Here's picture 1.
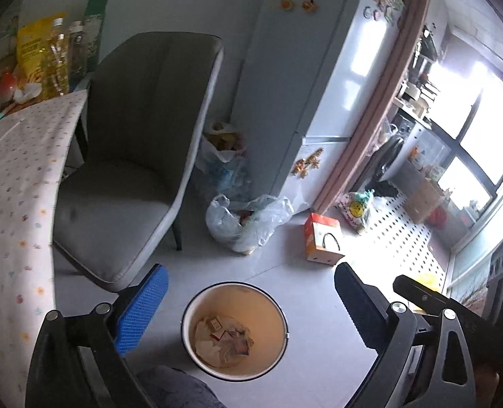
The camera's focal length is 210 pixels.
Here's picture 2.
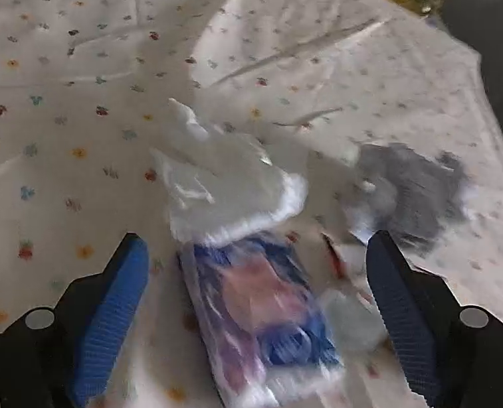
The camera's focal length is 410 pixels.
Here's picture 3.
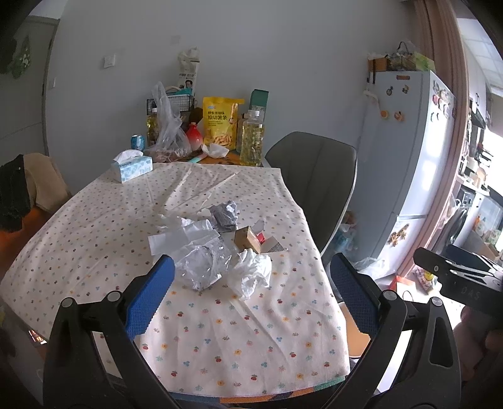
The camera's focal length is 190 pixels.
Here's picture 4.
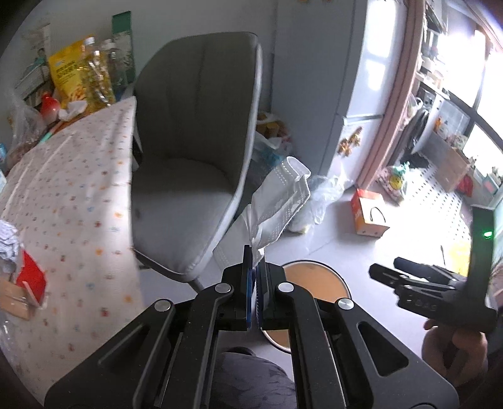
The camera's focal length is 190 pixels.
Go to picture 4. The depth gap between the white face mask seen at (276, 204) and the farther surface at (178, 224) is 38 cm.
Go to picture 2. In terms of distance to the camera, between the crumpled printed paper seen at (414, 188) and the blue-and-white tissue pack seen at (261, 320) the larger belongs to the crumpled printed paper.
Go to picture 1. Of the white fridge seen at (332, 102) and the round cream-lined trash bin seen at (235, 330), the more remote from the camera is the white fridge.
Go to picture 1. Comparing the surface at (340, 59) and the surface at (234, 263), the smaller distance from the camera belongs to the surface at (340, 59).
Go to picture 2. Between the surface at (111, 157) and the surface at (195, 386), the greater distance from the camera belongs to the surface at (111, 157).
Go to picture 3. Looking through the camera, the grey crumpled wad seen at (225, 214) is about 36 cm away.
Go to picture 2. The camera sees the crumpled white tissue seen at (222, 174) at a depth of 17 cm.
